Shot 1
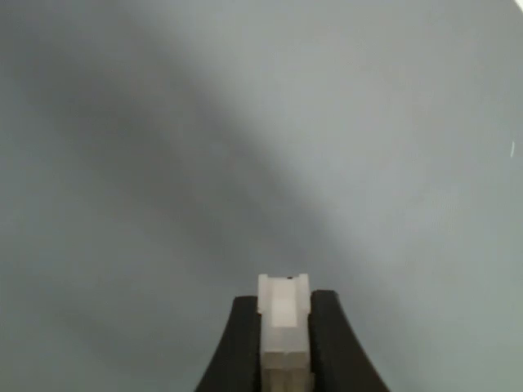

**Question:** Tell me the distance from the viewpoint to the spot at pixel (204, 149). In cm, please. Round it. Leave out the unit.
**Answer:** 21

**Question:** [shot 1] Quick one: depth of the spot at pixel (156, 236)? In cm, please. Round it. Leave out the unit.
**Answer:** 22

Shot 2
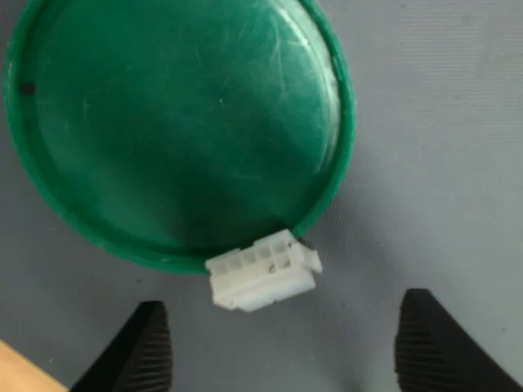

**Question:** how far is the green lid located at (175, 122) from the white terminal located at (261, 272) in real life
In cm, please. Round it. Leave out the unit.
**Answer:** 4

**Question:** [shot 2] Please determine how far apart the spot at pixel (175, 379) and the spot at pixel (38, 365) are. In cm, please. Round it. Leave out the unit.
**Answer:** 5

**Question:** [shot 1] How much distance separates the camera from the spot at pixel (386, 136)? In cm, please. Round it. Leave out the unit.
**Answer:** 21

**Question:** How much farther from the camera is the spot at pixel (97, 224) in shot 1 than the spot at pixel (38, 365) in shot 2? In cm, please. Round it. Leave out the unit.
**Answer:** 5

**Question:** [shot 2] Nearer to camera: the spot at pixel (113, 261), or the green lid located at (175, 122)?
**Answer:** green lid located at (175, 122)

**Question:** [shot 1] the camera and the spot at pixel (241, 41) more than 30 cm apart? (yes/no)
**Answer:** no

